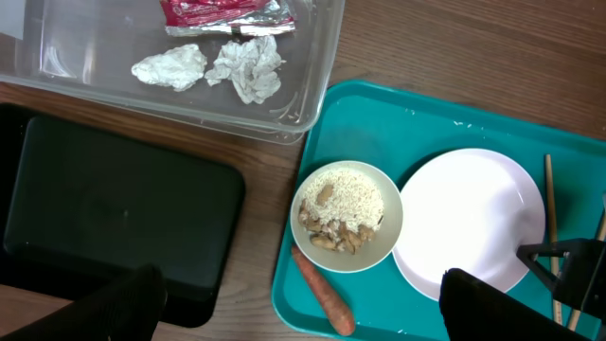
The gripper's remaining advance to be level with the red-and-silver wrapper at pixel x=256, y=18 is 0.272 m.
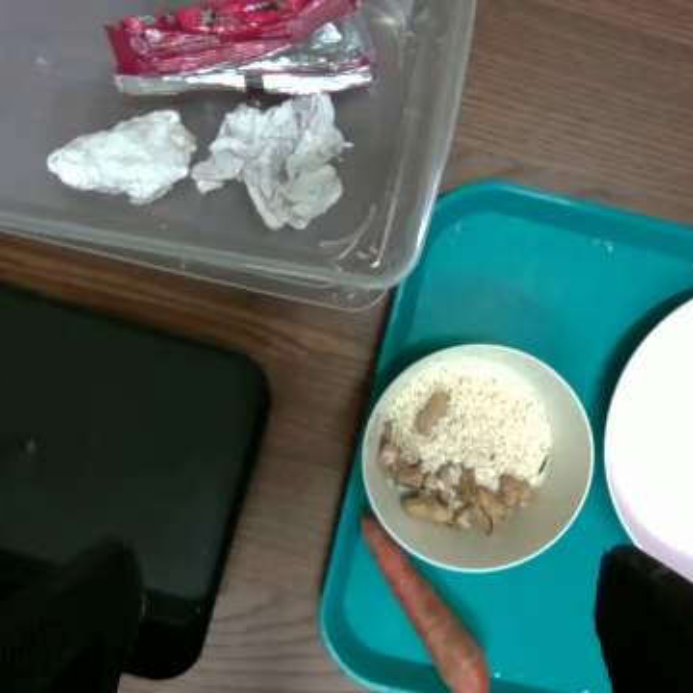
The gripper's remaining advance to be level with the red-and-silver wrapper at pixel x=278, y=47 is 0.272 m.
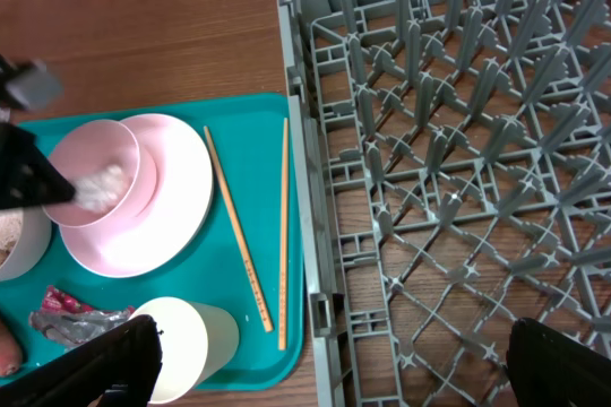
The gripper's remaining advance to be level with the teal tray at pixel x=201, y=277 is 0.238 m.
